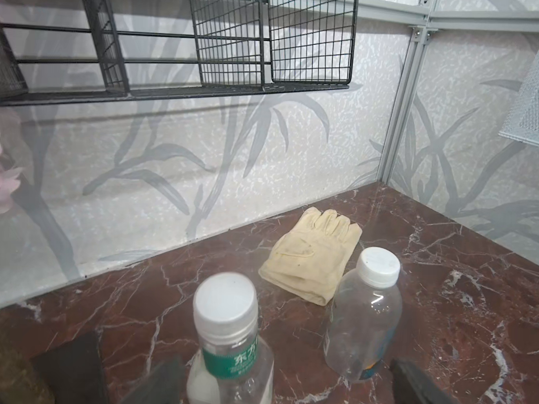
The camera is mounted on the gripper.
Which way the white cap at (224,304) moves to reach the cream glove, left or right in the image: right.
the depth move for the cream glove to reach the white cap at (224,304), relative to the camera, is closer
